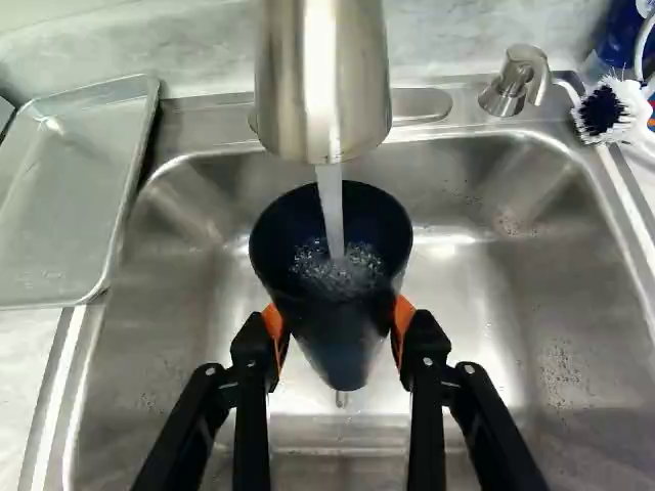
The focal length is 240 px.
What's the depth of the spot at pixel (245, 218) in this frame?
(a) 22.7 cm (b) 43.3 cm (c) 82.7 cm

(b) 43.3 cm

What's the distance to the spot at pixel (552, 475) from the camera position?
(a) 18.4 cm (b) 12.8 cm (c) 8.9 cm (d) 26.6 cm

(d) 26.6 cm

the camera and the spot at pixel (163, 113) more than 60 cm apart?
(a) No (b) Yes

(a) No

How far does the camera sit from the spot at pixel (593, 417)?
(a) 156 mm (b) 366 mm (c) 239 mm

(c) 239 mm

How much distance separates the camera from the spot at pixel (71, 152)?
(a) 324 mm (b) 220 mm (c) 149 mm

(a) 324 mm

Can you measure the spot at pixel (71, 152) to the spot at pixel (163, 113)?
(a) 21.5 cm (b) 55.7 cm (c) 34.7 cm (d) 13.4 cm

(d) 13.4 cm

